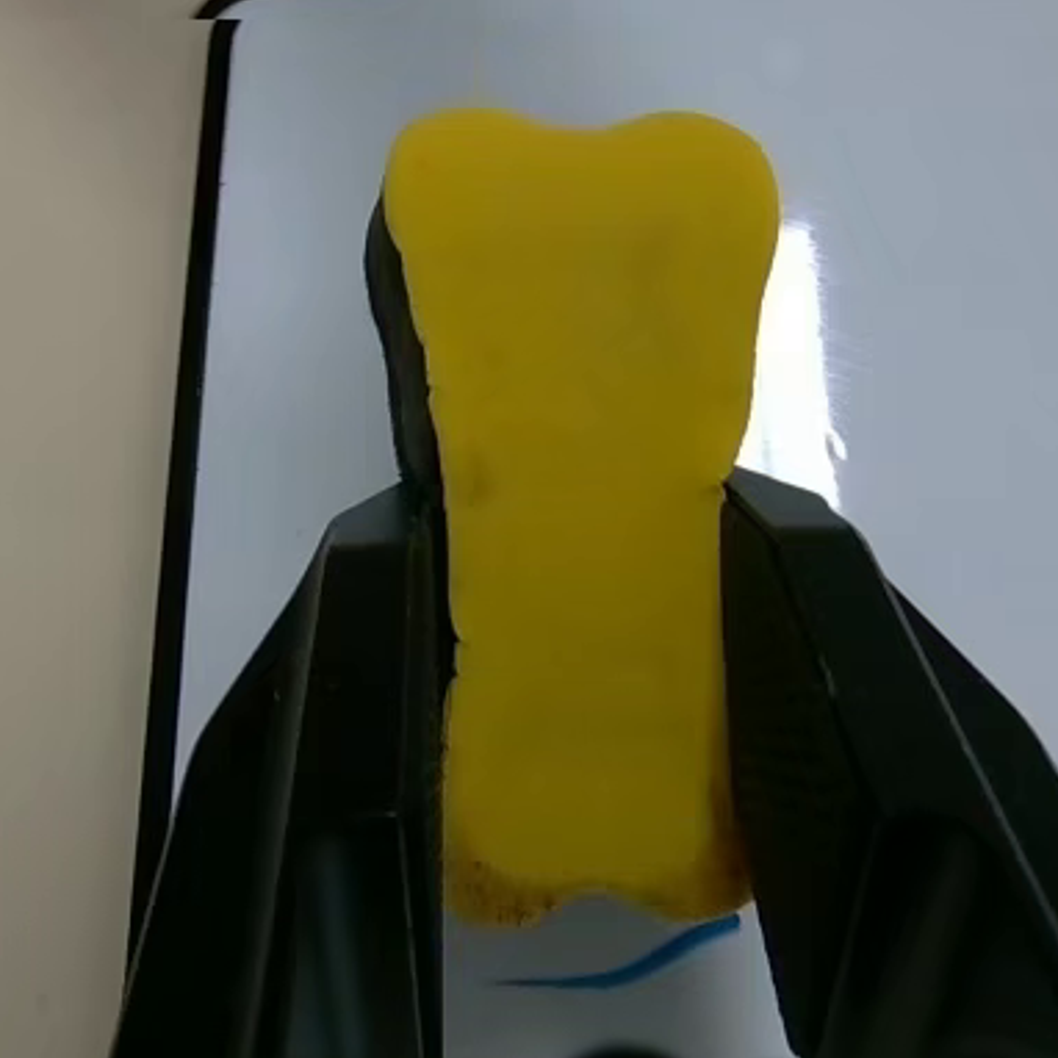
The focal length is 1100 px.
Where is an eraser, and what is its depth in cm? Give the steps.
Pixel: (580, 474)
Edge pixels: (557, 906), (579, 128)
Size in pixels = √((579 − 557)² + (906 − 128)²) = 778 px
Physical size ≈ 6.5 cm
Distance from the camera = focal length × physical size / size in pixels = 1100 × 6.5 / 778 = 9.2 cm
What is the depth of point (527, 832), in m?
0.09
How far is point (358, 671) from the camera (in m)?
0.07
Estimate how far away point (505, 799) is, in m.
0.09
